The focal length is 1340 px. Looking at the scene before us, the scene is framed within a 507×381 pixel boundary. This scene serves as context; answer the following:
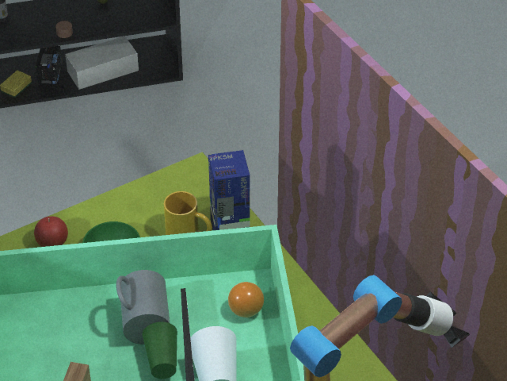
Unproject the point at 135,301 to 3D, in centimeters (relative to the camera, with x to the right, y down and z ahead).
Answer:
(-22.7, 21.3, 257.6)

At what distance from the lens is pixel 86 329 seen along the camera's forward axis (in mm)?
2642

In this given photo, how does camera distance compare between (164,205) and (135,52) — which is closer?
(164,205)

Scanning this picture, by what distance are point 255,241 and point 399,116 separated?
0.39 m

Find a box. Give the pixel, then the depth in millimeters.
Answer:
(229, 190), 2698 millimeters

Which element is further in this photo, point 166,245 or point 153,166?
point 153,166

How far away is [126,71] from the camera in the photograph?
4.59 meters

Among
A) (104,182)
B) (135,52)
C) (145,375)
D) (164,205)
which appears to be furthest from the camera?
(135,52)

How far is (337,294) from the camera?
3189 mm

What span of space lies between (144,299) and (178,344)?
118mm

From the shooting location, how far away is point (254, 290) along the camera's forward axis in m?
2.62

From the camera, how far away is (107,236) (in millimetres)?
2806

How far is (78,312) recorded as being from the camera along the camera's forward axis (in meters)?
2.67

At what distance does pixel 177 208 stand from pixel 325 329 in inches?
29.37

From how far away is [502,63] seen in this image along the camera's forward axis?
4.67 meters

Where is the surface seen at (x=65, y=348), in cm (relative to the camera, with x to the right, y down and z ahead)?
(-36.7, 30.9, 260.7)

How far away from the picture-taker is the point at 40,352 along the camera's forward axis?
2601 millimetres

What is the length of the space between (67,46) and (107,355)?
2.32 meters
